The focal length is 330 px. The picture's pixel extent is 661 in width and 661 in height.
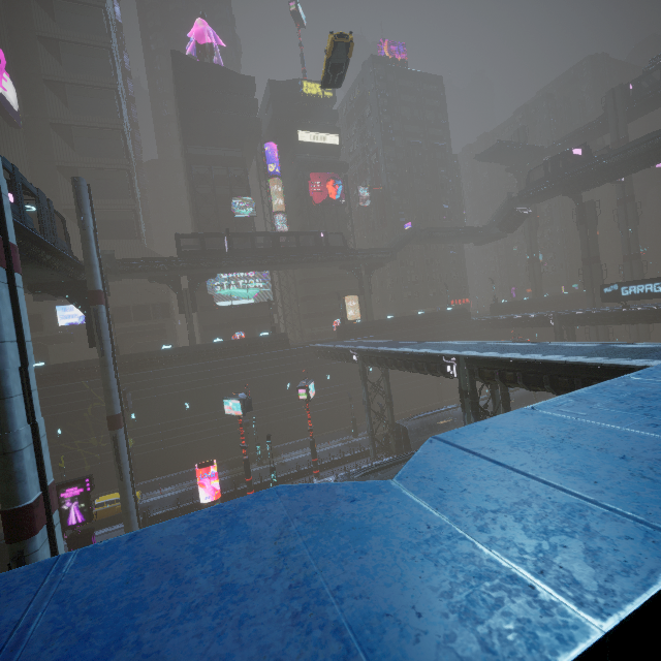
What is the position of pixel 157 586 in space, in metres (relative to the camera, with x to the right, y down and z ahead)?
(-0.57, 0.84, 1.09)

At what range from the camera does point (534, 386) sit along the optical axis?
15.9 metres

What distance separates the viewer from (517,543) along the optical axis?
107cm

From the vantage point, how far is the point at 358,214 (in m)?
71.8

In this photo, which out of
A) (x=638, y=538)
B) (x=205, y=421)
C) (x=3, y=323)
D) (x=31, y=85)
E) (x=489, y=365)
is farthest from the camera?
(x=31, y=85)

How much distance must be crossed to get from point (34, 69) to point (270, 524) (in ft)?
232

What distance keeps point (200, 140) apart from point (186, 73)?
30.7 ft

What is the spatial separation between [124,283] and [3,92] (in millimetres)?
25934

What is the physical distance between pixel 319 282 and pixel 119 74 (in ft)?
155

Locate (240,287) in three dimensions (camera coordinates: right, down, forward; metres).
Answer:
(-13.95, -6.62, 51.03)

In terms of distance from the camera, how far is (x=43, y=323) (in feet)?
149

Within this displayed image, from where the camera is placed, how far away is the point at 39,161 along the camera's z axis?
150 ft

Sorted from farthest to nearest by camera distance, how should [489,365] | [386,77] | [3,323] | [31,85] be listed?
[386,77]
[31,85]
[489,365]
[3,323]

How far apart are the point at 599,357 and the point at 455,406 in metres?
20.5

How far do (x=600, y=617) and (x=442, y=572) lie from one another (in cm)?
37

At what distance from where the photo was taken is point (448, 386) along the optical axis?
5328cm

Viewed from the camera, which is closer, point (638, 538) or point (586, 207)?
point (638, 538)

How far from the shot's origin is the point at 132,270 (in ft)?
123

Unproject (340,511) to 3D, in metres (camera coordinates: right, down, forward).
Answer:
(0.04, 0.76, 1.38)

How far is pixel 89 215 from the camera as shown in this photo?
23.6 meters

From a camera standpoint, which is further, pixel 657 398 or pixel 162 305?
pixel 162 305

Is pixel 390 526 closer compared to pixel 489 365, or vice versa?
pixel 390 526

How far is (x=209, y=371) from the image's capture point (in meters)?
39.3
